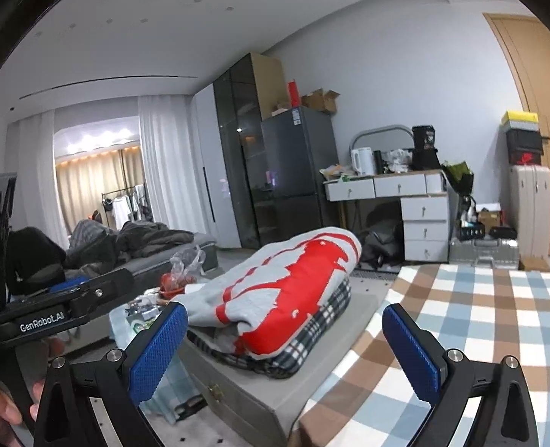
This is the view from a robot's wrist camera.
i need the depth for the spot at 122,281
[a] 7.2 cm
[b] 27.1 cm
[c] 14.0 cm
c

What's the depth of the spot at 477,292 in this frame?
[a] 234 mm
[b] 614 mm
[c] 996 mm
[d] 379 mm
d

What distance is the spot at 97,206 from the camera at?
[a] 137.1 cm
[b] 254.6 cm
b

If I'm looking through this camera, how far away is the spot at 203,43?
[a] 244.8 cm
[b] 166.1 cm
b

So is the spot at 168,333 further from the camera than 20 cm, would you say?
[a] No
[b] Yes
a

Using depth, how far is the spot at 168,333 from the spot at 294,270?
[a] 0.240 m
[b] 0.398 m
a

